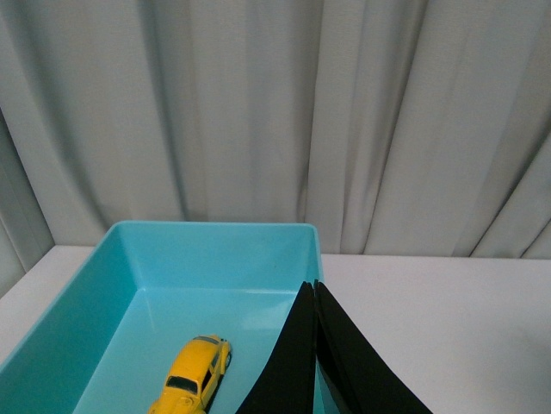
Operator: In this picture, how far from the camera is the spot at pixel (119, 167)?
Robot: The camera is 45.2 cm from the spot at pixel (119, 167).
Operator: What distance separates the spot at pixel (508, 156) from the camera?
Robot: It's about 42.8 cm away.
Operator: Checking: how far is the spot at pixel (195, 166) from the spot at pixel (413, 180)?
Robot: 28.4 cm or so.
